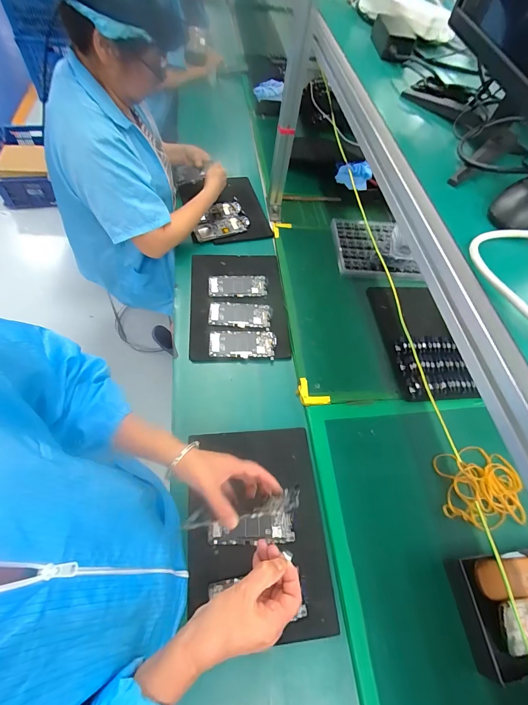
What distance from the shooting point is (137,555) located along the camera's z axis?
369 mm

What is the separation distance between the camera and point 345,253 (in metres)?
0.975

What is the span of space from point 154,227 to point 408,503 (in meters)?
0.849

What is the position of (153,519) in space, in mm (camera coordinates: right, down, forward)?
(-144, 217, 426)

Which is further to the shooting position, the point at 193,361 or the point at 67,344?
the point at 193,361

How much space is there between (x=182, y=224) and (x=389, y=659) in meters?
1.015

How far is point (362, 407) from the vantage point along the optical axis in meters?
0.738

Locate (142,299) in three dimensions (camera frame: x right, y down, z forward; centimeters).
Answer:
(-39.1, -17.1, 104.6)

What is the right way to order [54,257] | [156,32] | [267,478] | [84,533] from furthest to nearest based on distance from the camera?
[54,257], [156,32], [267,478], [84,533]

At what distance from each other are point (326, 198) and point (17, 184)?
1.524 m

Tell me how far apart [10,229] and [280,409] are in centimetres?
173.8

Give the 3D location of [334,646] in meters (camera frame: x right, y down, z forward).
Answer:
(0.125, 0.520, 0.584)

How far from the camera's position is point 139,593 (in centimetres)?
35.7

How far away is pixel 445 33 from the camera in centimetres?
57.5

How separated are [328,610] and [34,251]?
1.938 m

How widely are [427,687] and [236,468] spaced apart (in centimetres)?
49.6

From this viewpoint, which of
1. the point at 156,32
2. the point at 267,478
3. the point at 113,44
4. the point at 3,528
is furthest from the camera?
the point at 156,32

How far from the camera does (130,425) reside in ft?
1.396

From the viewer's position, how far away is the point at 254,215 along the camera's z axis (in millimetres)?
1025

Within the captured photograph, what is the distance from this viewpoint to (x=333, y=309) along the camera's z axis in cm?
88.4

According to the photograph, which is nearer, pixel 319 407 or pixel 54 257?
pixel 319 407

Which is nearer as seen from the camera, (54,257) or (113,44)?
(113,44)

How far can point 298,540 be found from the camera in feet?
1.973
